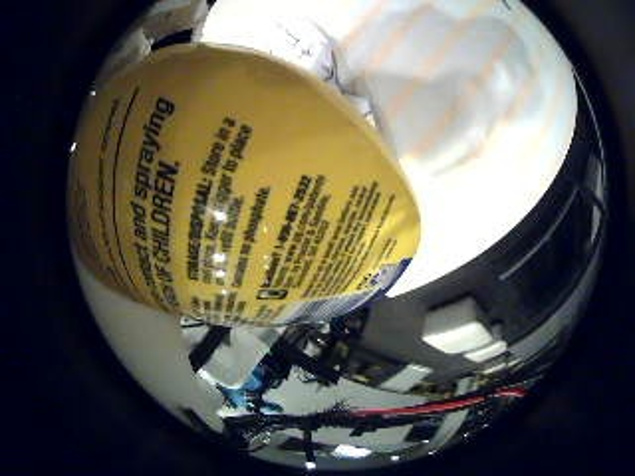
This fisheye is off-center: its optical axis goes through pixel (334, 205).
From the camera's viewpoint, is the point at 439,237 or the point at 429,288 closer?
the point at 439,237

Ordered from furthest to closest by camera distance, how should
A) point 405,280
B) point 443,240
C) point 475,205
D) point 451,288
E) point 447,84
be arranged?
point 451,288
point 405,280
point 443,240
point 475,205
point 447,84

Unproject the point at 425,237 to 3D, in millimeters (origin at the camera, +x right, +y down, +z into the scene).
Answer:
(140, 64, 225)

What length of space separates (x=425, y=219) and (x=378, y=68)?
0.242m

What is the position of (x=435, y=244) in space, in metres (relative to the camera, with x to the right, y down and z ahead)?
(0.159, 0.079, 0.222)

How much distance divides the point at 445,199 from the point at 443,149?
0.238 ft

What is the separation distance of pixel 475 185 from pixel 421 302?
1.492 meters

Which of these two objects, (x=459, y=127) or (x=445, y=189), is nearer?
(x=459, y=127)

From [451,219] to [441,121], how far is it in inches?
5.70

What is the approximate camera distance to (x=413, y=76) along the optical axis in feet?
0.505

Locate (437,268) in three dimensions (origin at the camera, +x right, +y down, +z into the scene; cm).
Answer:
(17.9, 13.1, 23.3)

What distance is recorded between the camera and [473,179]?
167 mm

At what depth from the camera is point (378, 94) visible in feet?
0.603

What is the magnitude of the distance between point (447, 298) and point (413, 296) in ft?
1.072

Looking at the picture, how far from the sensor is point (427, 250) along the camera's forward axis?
0.231 m

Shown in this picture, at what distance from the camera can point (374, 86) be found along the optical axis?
0.594ft

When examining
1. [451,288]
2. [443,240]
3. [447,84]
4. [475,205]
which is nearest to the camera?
[447,84]

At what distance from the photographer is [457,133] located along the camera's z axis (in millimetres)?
158

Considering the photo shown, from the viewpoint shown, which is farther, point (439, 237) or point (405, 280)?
point (405, 280)

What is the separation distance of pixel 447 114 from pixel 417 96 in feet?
0.155

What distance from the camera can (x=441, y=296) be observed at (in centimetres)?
101.7

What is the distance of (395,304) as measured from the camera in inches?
48.98

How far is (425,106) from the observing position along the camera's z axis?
0.164 meters
